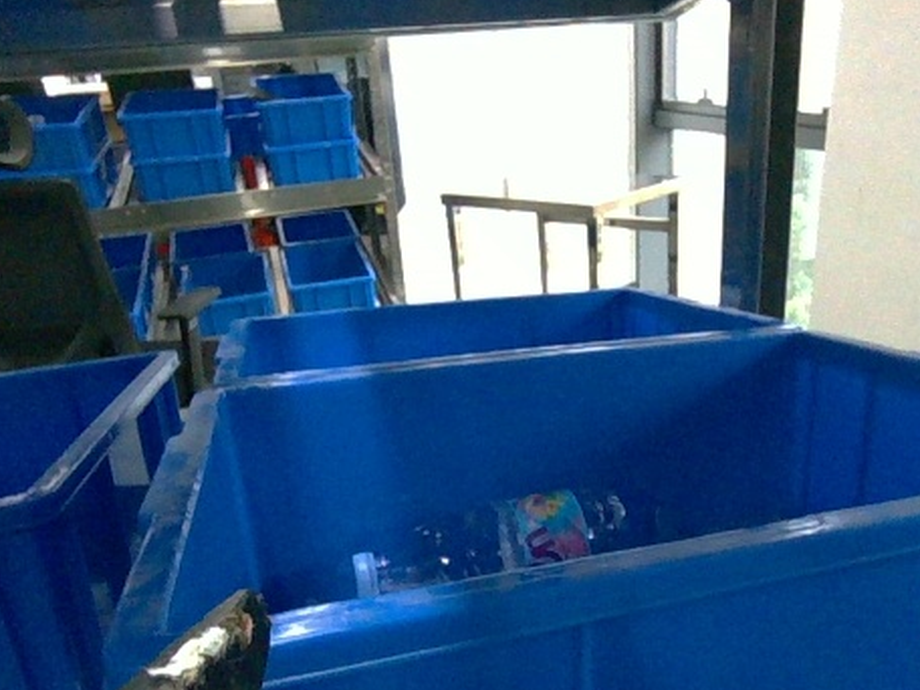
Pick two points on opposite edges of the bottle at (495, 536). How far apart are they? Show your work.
Real span ≈ 19.8 cm
Edges: (353, 563), (629, 512)
Apparent span = √((629 - 353)² + (563 - 512)²) = 281 px
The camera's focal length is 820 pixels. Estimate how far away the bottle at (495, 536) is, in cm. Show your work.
Distance from the camera = focal length · real span / apparent span = 820 · 19.8 / 281 = 57.8 cm
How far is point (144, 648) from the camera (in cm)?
23.3
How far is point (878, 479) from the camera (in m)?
0.59
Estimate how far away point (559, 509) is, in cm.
58.2
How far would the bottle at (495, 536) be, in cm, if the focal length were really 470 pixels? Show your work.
Distance from the camera = focal length · real span / apparent span = 470 · 19.8 / 281 = 33.1 cm
